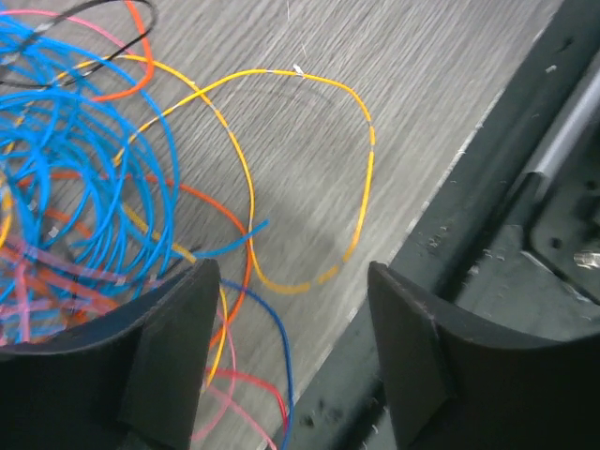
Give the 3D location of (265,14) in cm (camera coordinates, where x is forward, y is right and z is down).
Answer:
(18.8, -1.8, -10.9)

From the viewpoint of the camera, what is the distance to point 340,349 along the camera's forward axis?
0.198 meters

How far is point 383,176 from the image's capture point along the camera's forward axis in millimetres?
194

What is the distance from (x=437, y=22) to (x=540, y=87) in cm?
8.8

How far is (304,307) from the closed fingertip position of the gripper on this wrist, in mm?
42

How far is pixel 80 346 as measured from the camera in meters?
0.064

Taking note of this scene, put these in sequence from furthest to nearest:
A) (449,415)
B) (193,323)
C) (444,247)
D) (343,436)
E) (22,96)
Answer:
(444,247), (343,436), (22,96), (193,323), (449,415)

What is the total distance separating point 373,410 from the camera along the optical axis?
195 millimetres

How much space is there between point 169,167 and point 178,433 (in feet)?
0.387

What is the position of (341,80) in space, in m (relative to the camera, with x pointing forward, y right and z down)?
(0.193, 0.021, -0.077)

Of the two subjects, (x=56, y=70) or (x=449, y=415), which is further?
(x=56, y=70)

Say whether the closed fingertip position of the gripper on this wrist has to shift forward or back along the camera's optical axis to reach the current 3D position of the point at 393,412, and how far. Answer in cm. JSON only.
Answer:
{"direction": "back", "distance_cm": 3.6}

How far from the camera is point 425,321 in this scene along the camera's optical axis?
87 mm

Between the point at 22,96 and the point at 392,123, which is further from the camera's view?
the point at 392,123

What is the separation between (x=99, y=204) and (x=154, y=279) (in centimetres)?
4.1

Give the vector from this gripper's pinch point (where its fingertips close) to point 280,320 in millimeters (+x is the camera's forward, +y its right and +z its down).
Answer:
(33, -7, 28)

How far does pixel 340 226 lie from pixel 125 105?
120 millimetres

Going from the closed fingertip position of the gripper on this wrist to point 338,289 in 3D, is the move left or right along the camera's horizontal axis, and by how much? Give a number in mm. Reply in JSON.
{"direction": "right", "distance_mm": 23}

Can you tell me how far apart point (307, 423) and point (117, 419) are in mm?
148

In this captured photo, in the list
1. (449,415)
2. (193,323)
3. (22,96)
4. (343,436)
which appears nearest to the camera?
(449,415)

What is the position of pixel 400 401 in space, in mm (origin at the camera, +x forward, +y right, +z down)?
(105, 29, 50)

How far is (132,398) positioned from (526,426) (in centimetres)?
7.0

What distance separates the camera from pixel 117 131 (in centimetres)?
17.3

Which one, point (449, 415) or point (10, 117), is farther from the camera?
point (10, 117)

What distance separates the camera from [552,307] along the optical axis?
204 millimetres

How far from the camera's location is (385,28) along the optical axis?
198mm

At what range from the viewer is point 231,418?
0.176m
